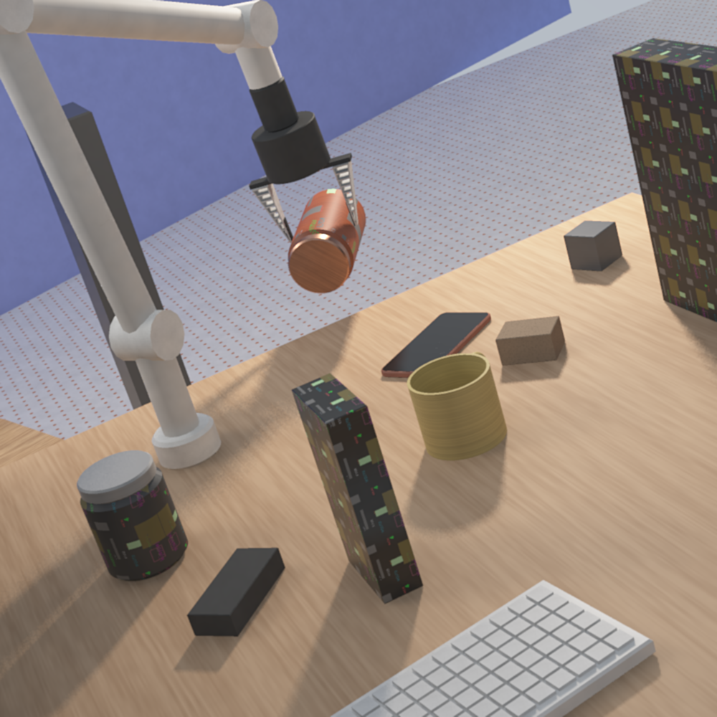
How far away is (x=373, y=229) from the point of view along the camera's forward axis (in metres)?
4.899

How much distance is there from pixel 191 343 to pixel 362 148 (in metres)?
1.758

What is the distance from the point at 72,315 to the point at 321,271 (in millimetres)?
3367

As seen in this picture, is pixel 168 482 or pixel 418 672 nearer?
pixel 418 672

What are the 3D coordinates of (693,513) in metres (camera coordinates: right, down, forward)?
(0.284, 0.132, 1.204)

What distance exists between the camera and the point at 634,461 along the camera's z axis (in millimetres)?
1307

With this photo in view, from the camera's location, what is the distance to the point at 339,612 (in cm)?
121.9

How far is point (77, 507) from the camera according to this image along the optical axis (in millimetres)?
1544

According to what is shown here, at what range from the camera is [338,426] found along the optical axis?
1145mm

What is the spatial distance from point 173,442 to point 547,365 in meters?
0.413

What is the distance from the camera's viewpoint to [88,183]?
142.4cm

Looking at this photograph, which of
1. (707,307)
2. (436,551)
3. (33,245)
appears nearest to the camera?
(436,551)

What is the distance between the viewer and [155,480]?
134.8 cm

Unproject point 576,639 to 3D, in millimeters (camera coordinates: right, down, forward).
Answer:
(163, 211, 1067)

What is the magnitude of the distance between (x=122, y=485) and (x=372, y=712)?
1.245 feet

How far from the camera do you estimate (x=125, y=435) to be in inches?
66.14

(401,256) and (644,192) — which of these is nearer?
(644,192)

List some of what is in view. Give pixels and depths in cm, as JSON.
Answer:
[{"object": "box", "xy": [530, 340], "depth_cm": 153.8}, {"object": "cube", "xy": [593, 245], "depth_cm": 171.2}]
